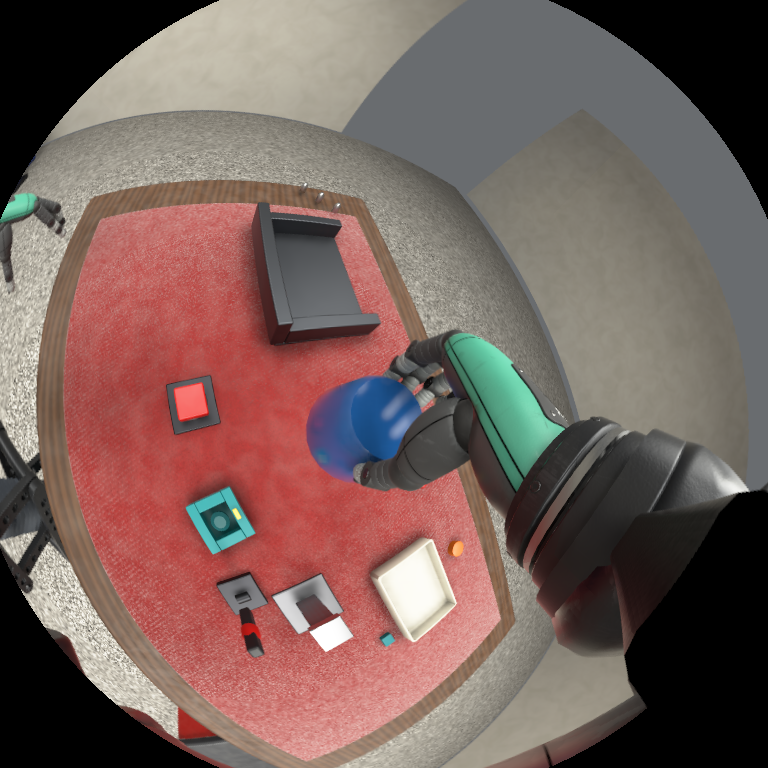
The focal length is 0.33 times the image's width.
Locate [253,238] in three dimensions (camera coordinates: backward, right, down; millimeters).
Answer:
(-481, -315, -352)

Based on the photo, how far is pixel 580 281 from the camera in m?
4.025

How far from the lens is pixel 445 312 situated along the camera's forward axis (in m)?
2.419

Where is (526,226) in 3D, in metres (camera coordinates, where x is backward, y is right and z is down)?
(-4.589, 3.459, -3.823)

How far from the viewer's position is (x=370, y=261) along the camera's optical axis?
27.91 inches

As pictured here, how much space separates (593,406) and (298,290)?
630.3 cm

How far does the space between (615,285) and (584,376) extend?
218.7 centimetres

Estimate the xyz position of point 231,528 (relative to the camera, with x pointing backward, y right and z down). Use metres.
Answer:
(-0.314, -0.251, 0.238)

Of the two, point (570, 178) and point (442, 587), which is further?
point (570, 178)

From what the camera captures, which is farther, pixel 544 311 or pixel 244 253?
pixel 544 311

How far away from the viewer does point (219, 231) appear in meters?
0.450

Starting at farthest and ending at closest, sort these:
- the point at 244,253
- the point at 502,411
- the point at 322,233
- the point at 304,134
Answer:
the point at 304,134, the point at 322,233, the point at 244,253, the point at 502,411

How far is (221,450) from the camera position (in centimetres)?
35.3

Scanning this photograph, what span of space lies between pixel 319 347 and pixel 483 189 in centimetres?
747.3

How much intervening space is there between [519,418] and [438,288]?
8.830 feet

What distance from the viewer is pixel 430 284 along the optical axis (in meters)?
2.442

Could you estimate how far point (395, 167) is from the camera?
3.384 m

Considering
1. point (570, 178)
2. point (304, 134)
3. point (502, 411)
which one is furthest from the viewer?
point (570, 178)

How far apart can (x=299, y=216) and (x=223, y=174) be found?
213.6cm

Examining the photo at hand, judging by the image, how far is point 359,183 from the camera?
2.468 metres

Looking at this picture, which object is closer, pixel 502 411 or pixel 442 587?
pixel 502 411

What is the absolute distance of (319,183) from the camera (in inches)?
80.63

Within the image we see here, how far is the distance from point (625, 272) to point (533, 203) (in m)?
2.715
